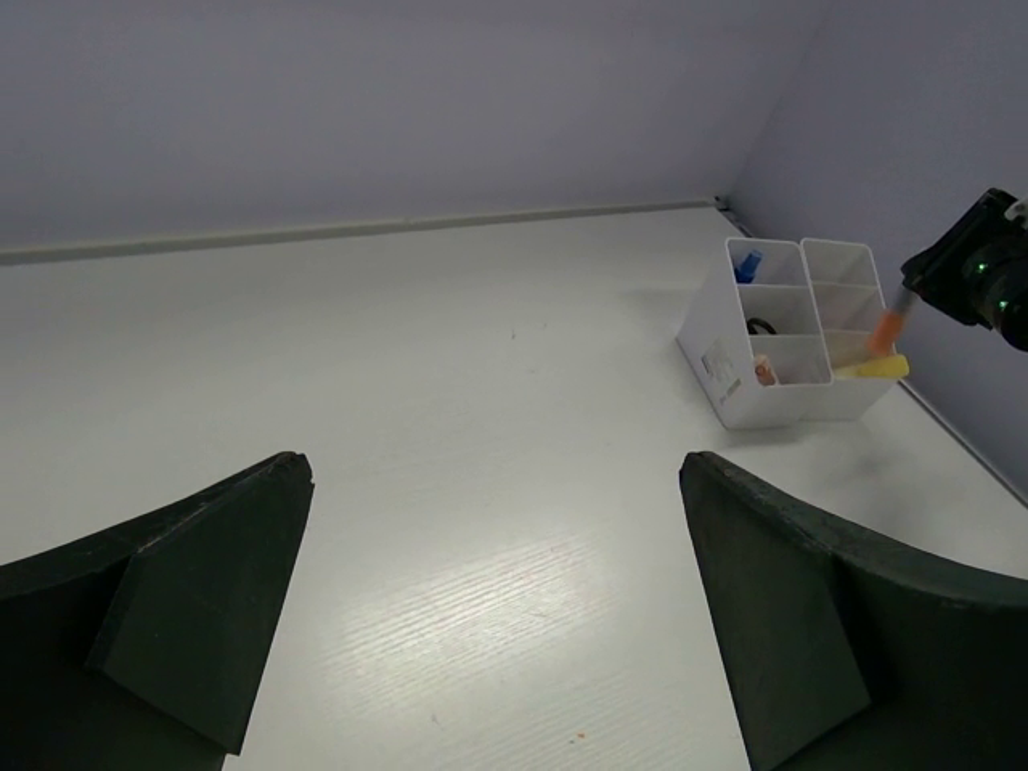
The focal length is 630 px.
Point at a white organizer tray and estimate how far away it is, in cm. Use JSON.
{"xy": [815, 289], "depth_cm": 66.5}
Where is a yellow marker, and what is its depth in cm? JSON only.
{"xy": [893, 365], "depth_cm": 65.2}
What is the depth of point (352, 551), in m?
0.464
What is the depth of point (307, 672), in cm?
40.3
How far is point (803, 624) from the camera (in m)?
0.089
